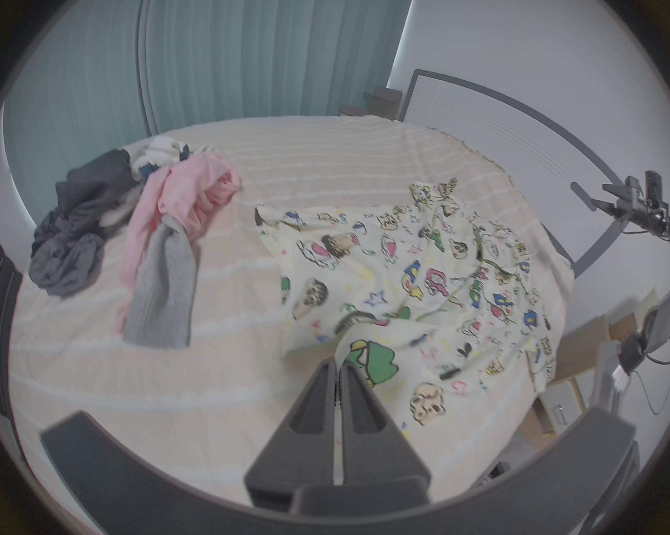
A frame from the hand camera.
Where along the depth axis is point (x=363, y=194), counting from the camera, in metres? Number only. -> 0.396
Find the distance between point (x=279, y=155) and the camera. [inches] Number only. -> 18.8
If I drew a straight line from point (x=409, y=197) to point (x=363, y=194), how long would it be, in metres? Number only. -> 0.124
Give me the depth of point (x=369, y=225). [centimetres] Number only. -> 31.3
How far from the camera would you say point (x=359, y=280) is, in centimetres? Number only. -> 24.4
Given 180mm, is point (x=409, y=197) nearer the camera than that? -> No
